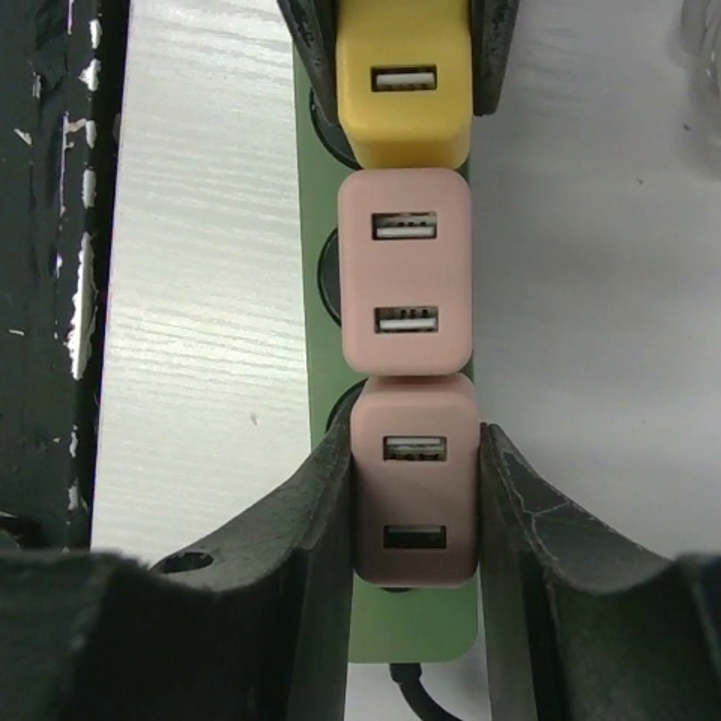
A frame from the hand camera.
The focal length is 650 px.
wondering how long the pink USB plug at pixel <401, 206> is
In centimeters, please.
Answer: 3.9
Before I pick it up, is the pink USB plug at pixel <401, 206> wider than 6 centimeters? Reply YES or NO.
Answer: NO
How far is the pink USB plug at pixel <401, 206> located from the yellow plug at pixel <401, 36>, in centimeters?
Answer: 3.1
